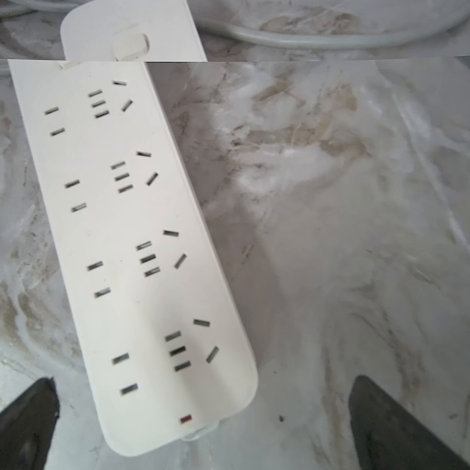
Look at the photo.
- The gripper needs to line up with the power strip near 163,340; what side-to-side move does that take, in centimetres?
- left by 1.7 centimetres
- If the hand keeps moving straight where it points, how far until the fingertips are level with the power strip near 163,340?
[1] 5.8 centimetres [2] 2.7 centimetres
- [2]
